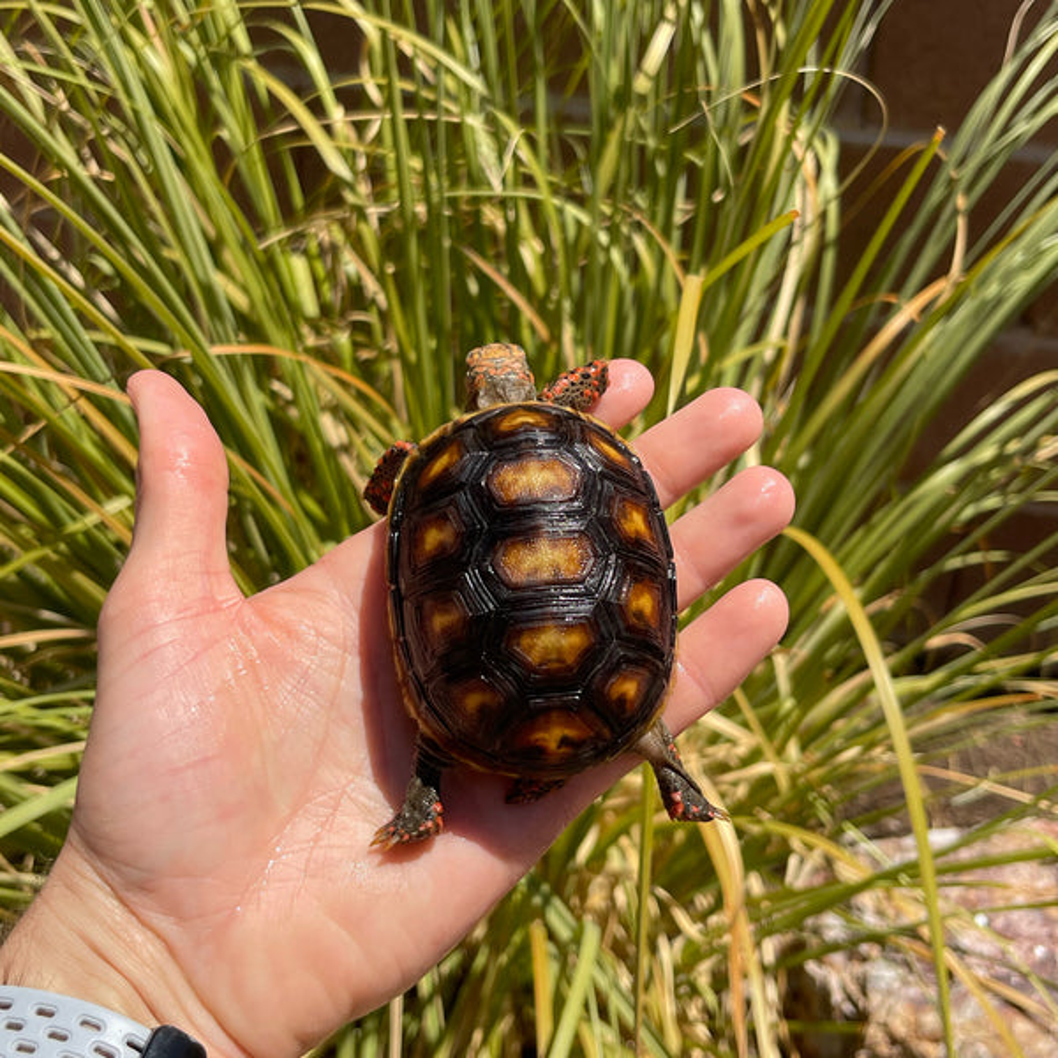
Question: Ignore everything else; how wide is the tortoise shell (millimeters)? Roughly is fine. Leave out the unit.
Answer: 63

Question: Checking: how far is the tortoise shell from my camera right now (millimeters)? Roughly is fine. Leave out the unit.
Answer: 337

